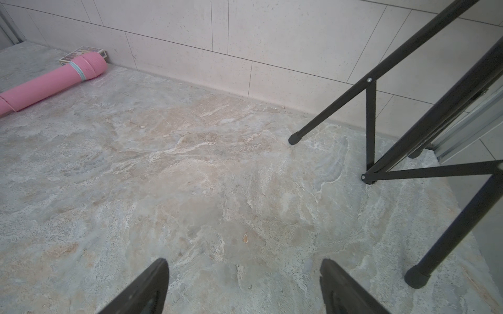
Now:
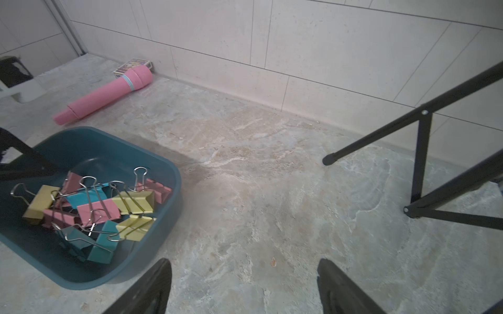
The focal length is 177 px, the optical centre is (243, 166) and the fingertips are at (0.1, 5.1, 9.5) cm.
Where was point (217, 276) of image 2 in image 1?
[187, 260]
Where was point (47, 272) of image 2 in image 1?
out of view
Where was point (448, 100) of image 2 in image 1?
[386, 67]
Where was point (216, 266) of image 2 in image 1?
[185, 250]
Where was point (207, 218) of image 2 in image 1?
[174, 204]
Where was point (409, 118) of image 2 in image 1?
[358, 87]
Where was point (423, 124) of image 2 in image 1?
[369, 91]
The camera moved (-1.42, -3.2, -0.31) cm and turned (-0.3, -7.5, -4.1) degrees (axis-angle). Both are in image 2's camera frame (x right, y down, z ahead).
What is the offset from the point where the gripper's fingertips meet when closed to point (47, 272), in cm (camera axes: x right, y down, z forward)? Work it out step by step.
Same point in image 1: out of view, so can't triangulate
Estimated depth ≈ 17.0 cm
Right of the camera ≈ -19.1 cm
Down from the camera ≈ 9.6 cm
From the fingertips = (right, down, depth) - fingertips = (-19.1, 9.6, 17.0) - (0.1, 5.1, 9.5) = (-19.2, 4.5, 7.5) cm
Between the fingers? no
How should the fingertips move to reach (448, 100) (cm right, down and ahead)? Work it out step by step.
Same point in image 1: (386, 67)
Lens distortion: small, but non-square pixels can throw off triangulation
Estimated depth ≈ 18.5 cm
Right of the camera ≈ 21.5 cm
Down from the camera ≈ -6.5 cm
From the fingertips = (right, down, depth) - fingertips = (21.5, -6.5, 18.5) - (0.1, 5.1, 9.5) = (21.4, -11.6, 9.0) cm
Between the fingers? no
